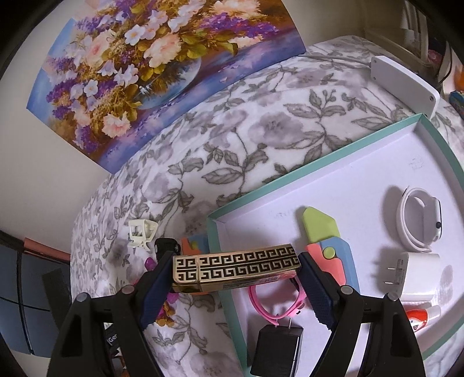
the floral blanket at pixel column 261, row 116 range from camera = 23.4 cm
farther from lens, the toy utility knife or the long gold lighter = the toy utility knife
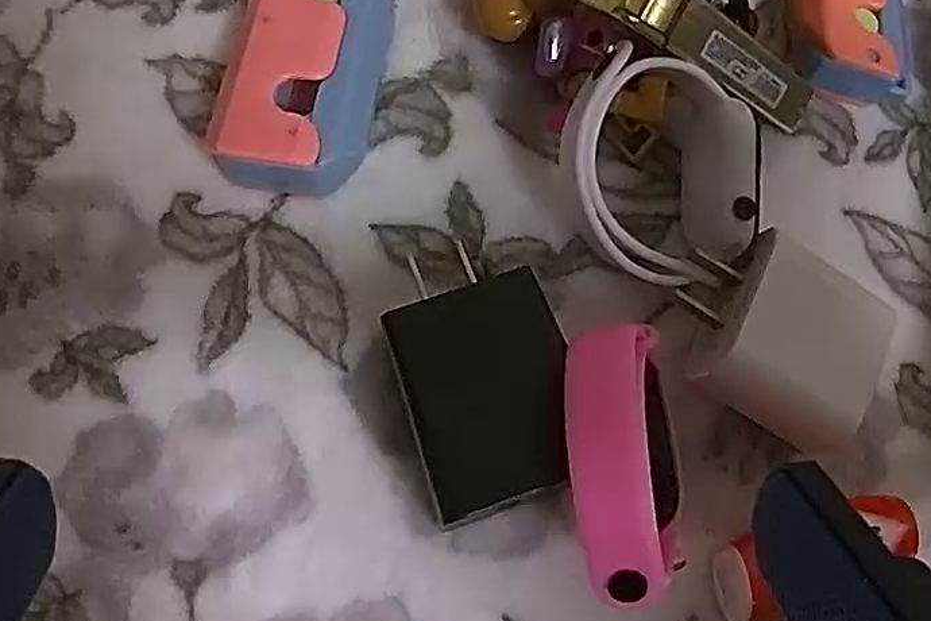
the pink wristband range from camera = 15.4 cm
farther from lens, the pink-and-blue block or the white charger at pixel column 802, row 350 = the pink-and-blue block
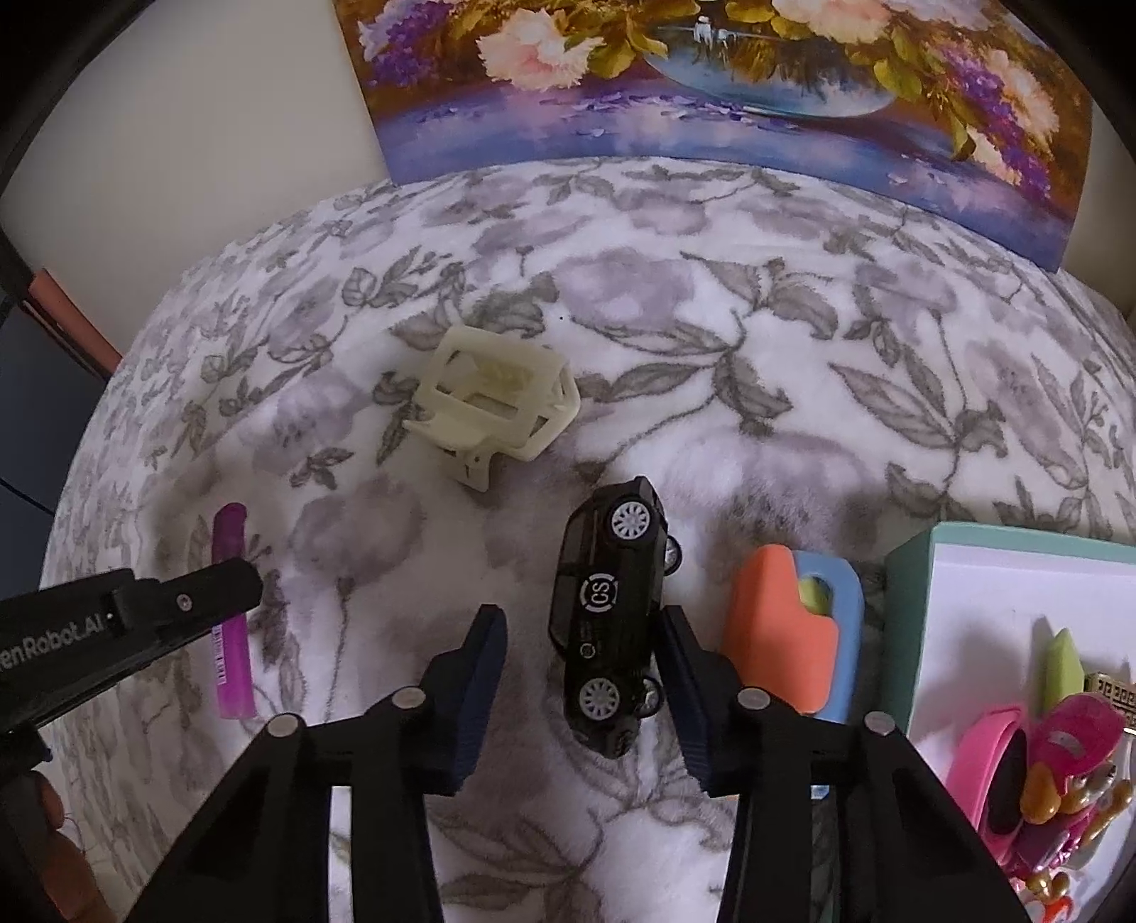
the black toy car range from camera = 10.0 cm
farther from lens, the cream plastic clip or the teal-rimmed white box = the cream plastic clip
